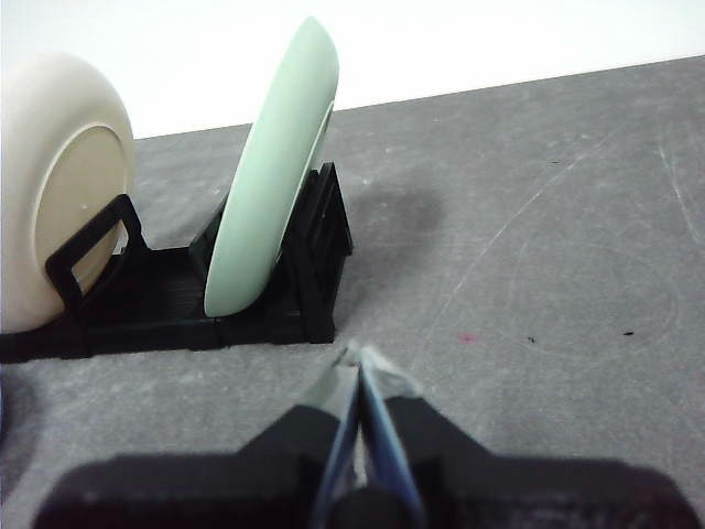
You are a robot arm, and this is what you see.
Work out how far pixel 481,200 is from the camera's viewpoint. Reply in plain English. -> The camera sees pixel 481,200 at a depth of 0.447 m.
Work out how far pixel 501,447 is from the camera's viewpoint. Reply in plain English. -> The camera sees pixel 501,447 at a depth of 0.239 m.
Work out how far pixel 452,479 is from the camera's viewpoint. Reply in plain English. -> The camera sees pixel 452,479 at a depth of 0.055 m.
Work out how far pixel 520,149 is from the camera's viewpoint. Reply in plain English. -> The camera sees pixel 520,149 at a depth of 0.522 m.
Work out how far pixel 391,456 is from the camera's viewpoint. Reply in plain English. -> The camera sees pixel 391,456 at a depth of 0.086 m.
